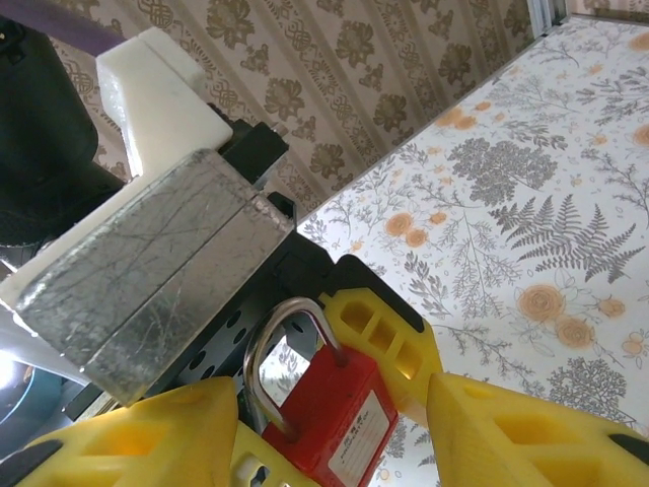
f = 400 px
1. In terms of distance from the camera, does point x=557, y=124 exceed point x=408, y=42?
no
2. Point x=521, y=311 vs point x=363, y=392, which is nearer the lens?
Point x=363, y=392.
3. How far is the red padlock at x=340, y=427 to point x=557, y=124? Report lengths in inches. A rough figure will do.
Somewhere around 21 in.
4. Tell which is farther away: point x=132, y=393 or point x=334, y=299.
Point x=334, y=299.
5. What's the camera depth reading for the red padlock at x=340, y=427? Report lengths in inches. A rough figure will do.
The camera is 4 in from the red padlock at x=340, y=427.
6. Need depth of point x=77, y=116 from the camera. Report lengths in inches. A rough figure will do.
Depth: 5 in.
